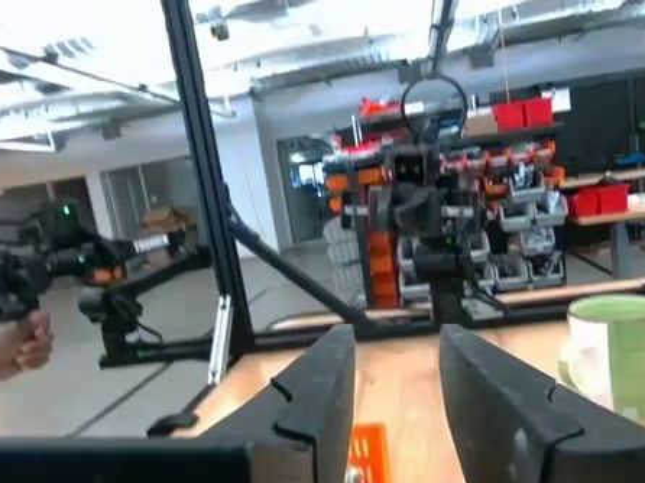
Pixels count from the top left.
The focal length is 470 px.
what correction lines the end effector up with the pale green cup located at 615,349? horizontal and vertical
right 0.233 m, down 0.166 m
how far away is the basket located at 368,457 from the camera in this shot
0.404 m
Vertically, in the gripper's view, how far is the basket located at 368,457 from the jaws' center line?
down 0.242 m
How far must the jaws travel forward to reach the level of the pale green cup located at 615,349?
0.277 m
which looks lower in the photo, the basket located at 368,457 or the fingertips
the basket located at 368,457
